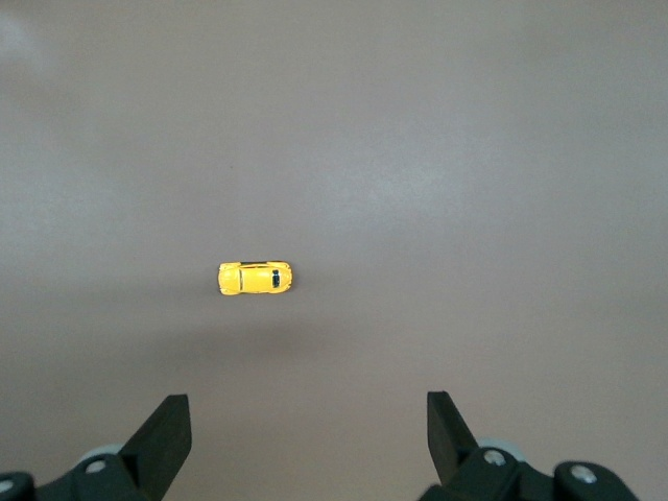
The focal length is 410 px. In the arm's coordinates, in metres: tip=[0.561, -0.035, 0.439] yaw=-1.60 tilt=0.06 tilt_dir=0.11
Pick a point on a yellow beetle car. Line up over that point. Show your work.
Yellow beetle car: at (263, 277)
Going straight down, the gripper lands at: (329, 275)
Offset right in the image ≈ -0.092 m
Offset up in the image ≈ 0.002 m
Image right, in the arm's axes = (cos(yaw), sin(yaw)) = (cos(-1.60), sin(-1.60)) = (-0.029, -1.000)
Image up, in the arm's axes = (-sin(yaw), cos(yaw)) = (1.000, -0.029)
Move = offset right × image right + offset up × image up = -0.092 × (-0.029, -1.000) + 0.002 × (1.000, -0.029) = (0.005, 0.092) m
New position = tip + move = (0.561, -0.035) + (0.005, 0.092) = (0.566, 0.057) m
Distance to move = √(0.005² + 0.092²) = 0.092 m
Lined up before moving (within 0.02 m)? 0.092 ≥ 0.02, so no
